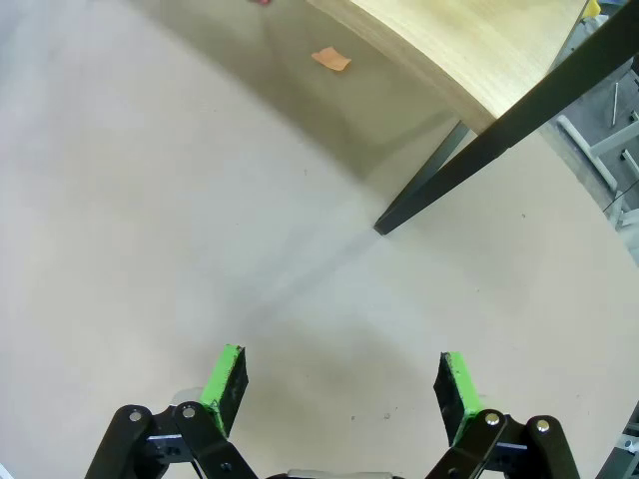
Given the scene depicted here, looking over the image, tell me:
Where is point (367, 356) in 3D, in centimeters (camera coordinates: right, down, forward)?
(3.6, 8.0, 25.4)

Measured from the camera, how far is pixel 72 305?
0.231m

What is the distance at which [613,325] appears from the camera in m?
0.288

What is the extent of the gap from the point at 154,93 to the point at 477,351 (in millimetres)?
344

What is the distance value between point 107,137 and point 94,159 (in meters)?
0.021

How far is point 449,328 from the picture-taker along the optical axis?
265mm

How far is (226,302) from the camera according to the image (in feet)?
0.813

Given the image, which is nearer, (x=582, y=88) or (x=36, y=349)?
(x=582, y=88)

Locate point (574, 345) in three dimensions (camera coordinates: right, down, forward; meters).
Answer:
(0.248, 0.095, 0.278)

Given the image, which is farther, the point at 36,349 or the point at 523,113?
the point at 36,349

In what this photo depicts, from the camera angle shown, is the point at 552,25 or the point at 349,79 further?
the point at 349,79

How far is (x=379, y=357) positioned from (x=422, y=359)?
35mm

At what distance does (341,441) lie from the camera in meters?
0.241

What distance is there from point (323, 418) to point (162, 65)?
32.0 centimetres

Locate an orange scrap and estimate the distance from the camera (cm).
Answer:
(329, 59), 29.0 cm

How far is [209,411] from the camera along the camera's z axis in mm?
103

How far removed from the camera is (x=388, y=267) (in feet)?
0.874

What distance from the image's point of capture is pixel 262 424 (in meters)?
0.236
